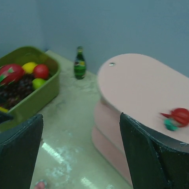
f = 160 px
| the red toy at [177, 117] lateral displacement relative to the gripper (cm; positive means left) | -17 |
| remaining stroke from the jaw tips to the red toy at [177, 117] (cm) | 6 |
